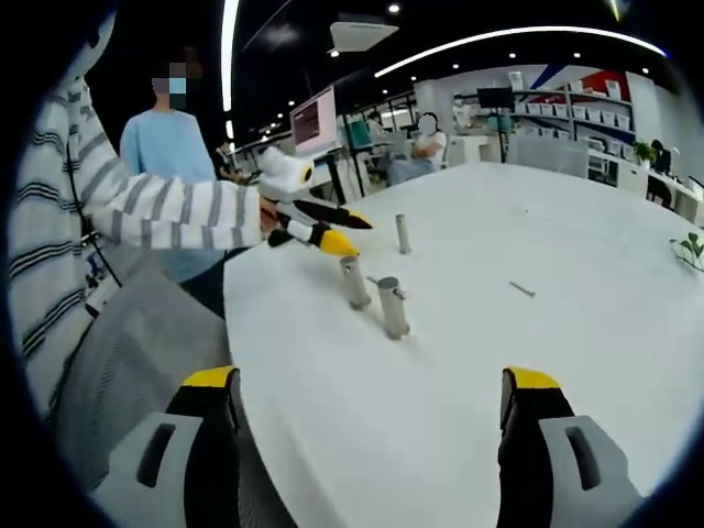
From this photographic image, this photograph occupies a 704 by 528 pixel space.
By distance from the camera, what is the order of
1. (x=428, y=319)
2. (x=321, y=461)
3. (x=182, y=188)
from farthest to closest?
(x=182, y=188) → (x=428, y=319) → (x=321, y=461)

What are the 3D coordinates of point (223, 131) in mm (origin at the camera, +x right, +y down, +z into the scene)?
(-3221, -3146, 3956)

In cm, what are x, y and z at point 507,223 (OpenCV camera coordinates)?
(27.3, -8.5, 37.8)

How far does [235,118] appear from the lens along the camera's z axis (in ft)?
12.347

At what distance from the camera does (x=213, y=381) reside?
2.98 inches

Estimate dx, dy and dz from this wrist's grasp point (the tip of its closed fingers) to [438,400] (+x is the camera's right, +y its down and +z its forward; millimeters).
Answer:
(56, 45, 33)

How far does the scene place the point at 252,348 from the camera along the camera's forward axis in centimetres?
25.7

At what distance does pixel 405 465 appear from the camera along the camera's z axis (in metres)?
0.118

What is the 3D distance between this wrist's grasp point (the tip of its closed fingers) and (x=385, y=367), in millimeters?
82

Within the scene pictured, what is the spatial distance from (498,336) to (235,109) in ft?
18.010

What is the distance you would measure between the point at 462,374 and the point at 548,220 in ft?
1.269

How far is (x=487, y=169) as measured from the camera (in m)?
0.792

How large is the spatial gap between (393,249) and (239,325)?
0.275 m

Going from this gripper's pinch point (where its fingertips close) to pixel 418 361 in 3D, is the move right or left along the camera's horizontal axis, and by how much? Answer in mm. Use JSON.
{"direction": "right", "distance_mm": 46}

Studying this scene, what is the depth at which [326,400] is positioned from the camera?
0.181m

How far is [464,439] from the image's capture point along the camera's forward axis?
123 mm

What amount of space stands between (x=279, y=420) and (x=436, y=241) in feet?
1.128

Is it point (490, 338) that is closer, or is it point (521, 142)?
point (490, 338)

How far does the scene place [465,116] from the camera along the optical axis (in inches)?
154.06

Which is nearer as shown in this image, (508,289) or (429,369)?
(429,369)

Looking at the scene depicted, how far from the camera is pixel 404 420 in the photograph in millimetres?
151

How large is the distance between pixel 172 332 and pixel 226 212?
0.191 metres

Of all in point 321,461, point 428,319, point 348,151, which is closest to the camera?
point 321,461

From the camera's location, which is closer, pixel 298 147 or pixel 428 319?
pixel 428 319

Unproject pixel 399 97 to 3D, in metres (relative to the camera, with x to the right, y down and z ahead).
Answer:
(0.917, -4.371, 4.744)

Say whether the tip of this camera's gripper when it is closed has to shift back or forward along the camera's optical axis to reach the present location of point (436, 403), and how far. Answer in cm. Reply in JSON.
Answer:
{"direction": "forward", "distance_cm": 3.2}

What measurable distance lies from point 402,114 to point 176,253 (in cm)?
609.8
